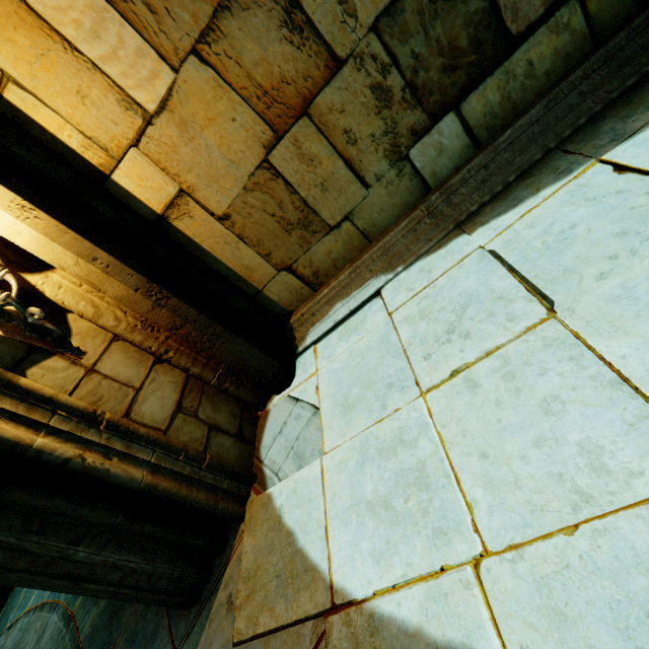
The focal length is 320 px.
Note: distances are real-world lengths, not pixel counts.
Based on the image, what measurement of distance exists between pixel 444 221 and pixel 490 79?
943 mm

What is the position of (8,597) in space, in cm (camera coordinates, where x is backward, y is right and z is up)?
(-586, -570, -493)

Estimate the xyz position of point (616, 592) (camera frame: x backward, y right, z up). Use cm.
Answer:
(-97, 87, -80)

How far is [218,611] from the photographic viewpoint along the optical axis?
2084 mm

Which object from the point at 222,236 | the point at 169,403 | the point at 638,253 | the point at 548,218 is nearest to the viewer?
the point at 638,253

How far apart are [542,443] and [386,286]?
167 cm

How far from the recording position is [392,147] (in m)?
2.42

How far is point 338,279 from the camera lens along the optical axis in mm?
2943

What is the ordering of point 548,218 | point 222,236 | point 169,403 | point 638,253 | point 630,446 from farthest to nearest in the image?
1. point 222,236
2. point 169,403
3. point 548,218
4. point 638,253
5. point 630,446

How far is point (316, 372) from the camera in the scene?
2.81 metres

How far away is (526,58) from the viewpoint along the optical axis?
216 centimetres

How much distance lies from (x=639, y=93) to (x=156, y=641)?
4.90 m

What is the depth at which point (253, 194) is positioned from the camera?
8.32ft

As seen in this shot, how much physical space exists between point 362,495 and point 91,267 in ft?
7.31

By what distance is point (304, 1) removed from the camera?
1915 millimetres

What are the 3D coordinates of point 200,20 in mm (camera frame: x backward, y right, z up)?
(-1931, -739, 1807)

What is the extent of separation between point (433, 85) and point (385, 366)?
6.37ft

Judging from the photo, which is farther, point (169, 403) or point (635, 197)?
point (169, 403)

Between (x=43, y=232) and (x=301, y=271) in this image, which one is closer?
(x=43, y=232)

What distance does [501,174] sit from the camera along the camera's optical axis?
92.7 inches

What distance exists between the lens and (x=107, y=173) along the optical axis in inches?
93.6

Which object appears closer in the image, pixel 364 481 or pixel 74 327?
pixel 364 481

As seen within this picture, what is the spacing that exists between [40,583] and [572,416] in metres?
2.84
